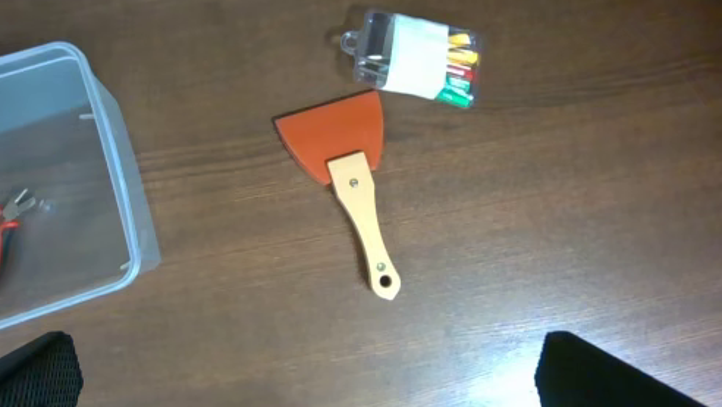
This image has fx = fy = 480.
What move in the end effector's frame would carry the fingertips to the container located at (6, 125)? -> 27.0cm left; 6.1cm down; 33.8cm forward
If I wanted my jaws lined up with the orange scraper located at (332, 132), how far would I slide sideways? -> 2.6cm right
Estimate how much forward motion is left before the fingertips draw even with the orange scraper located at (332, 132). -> 34.2cm
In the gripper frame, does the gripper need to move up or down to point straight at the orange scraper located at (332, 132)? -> down
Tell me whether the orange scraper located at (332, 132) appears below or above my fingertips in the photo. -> above
